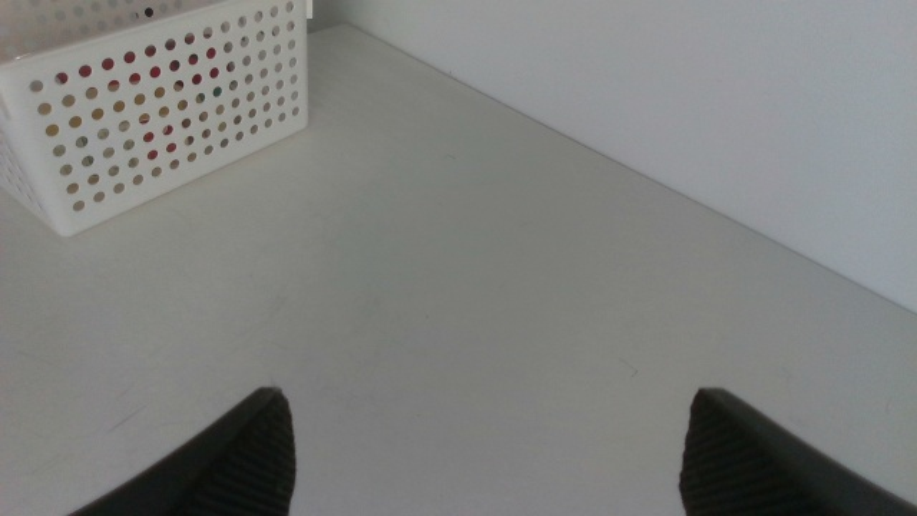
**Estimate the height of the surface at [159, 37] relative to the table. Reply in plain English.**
Its height is 5.3 in.

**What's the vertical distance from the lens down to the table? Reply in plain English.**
The camera is at 12.9 in.

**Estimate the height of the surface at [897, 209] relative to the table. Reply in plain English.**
It's 2.8 in up.

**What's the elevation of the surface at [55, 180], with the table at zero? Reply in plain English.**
It's 2.3 in up.

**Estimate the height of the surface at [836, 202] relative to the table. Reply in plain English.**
Its height is 2.3 in.

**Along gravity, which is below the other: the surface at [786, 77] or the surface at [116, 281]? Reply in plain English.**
The surface at [116, 281] is lower.

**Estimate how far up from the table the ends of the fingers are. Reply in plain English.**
I'd estimate 8.9 in.

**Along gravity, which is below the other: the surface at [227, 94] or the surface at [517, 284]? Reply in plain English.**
The surface at [517, 284] is lower.

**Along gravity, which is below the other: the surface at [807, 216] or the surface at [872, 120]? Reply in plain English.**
It's the surface at [807, 216].

